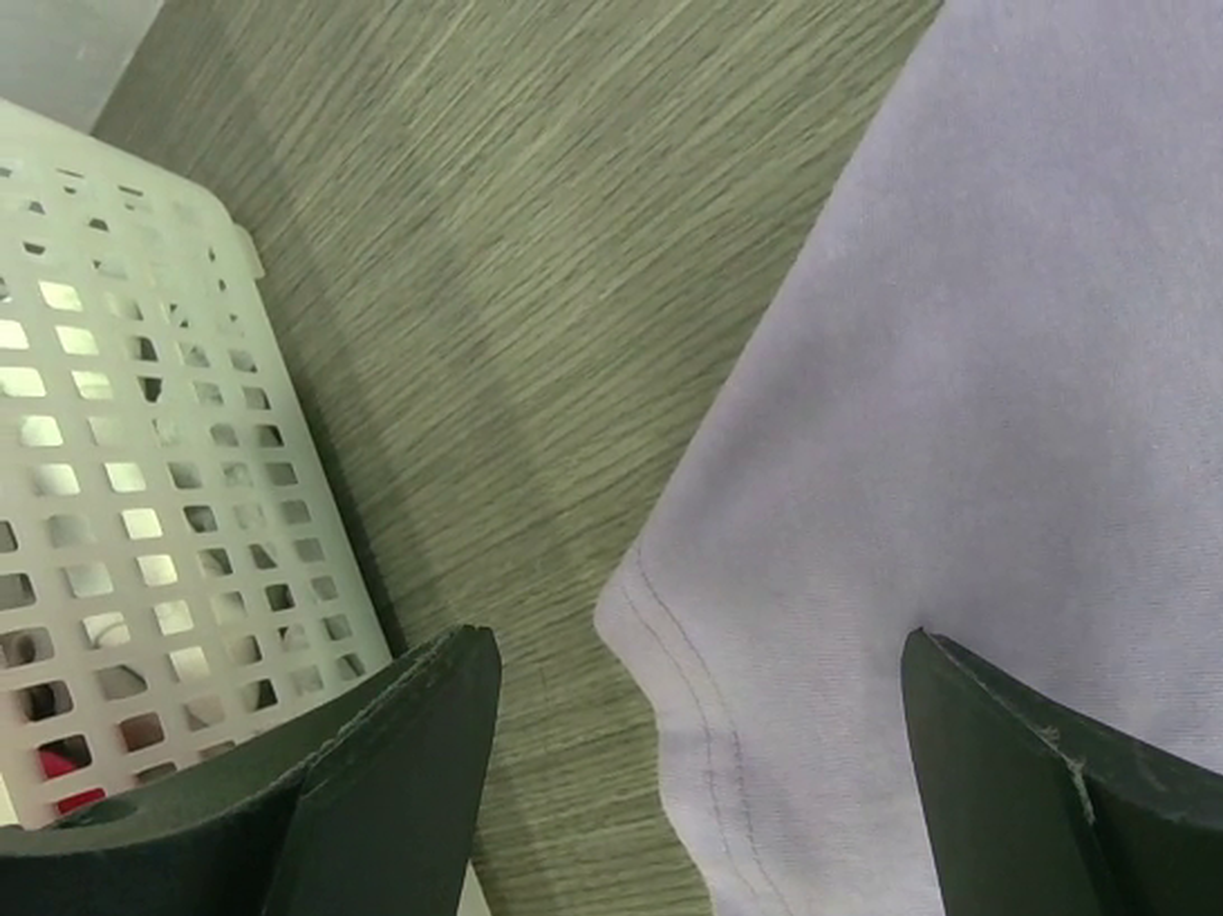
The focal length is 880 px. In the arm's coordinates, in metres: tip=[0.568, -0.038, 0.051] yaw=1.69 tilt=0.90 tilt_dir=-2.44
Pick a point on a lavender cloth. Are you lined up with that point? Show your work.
Lavender cloth: at (1078, 404)
Spot straight below the gripper: (773, 620)
Error right in the picture ~ 0.052 m
Error up in the picture ~ 0.042 m
Picture right, in the arm's axes = (cos(yaw), sin(yaw)) = (cos(1.69), sin(1.69)) = (-0.119, 0.993)
Picture up, in the arm's axes = (-sin(yaw), cos(yaw)) = (-0.993, -0.119)
Move = error right * picture right + error up * picture up = 0.052 * (-0.119, 0.993) + 0.042 * (-0.993, -0.119) = (-0.048, 0.047) m
Goal = tip + move = (0.568, -0.038) + (-0.048, 0.047) = (0.520, 0.009) m
Length of the move = sqrt((-0.048)**2 + 0.047**2) = 0.067 m
Lined up (within 0.02 m)? 0.067 >= 0.02, so no
